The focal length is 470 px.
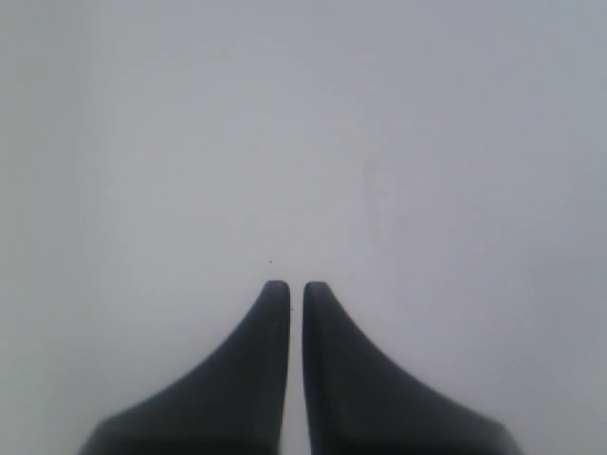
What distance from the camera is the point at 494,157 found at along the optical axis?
2.086 feet

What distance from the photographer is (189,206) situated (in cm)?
63.4

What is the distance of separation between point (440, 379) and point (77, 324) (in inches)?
19.09

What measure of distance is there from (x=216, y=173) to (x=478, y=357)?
42.5 centimetres

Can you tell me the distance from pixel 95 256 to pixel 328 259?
0.313 metres

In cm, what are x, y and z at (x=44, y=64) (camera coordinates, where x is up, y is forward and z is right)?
(19.5, 64.7, -35.2)

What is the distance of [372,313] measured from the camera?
623mm

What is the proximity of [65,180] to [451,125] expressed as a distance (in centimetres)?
52.9

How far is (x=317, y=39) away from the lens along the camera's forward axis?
0.648m

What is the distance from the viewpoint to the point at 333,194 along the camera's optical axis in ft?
2.080

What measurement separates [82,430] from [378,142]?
546 millimetres

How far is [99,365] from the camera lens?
622 mm

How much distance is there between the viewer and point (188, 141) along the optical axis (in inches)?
25.18

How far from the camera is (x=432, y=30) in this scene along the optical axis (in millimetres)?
648

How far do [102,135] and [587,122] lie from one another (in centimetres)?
65.7

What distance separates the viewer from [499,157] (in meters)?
0.636

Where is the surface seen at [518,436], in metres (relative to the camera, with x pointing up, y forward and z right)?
(-0.300, 0.616, 0.284)

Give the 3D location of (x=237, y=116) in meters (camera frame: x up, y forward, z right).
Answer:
(0.125, 0.641, -0.087)
